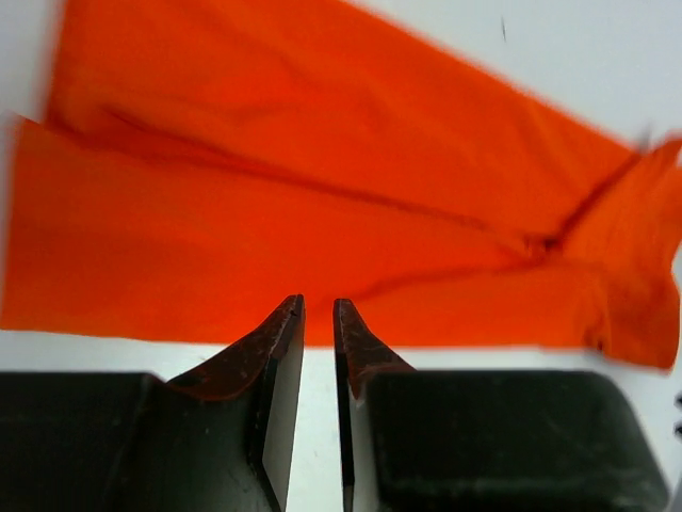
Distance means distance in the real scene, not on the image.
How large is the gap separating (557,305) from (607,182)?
0.409 feet

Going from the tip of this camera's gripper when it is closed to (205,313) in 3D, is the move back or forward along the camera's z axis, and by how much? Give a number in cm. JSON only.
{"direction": "forward", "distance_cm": 10.3}

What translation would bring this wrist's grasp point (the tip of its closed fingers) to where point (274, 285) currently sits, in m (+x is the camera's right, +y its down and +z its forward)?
(-0.032, -0.001, 0.119)

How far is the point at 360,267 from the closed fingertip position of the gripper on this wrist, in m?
0.15

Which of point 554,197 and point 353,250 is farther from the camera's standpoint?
point 554,197

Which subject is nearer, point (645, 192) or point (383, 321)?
point (383, 321)

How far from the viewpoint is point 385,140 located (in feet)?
0.91

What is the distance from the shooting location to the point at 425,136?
0.29 metres

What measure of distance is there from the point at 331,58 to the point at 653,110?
1.140 ft

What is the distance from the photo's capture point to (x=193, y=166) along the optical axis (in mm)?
230

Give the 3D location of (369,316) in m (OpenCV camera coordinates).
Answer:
(0.027, 0.041, 0.307)

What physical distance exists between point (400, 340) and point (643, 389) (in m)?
0.40

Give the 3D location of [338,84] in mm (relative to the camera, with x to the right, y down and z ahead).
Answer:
(3, -108, 256)

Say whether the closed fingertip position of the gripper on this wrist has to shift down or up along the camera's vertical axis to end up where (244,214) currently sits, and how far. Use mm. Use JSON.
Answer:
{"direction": "up", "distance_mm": 44}

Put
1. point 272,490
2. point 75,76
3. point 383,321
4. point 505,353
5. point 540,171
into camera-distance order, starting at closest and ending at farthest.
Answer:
point 272,490 → point 75,76 → point 383,321 → point 540,171 → point 505,353

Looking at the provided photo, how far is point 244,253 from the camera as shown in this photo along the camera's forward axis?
255 millimetres

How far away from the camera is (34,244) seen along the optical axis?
0.693 feet

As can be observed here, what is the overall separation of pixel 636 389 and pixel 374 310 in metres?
0.42

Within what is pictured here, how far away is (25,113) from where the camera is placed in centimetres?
20.1

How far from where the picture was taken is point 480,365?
37.6 cm

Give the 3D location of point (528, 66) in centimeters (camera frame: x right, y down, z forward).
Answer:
(15.3, -15.2, 32.5)

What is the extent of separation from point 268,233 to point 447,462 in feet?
0.77

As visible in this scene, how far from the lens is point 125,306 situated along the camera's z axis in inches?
9.17

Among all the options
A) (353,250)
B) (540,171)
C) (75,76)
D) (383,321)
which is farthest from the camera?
(540,171)

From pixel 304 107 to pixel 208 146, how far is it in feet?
0.20

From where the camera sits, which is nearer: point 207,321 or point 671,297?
point 207,321

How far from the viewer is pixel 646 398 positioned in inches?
20.81
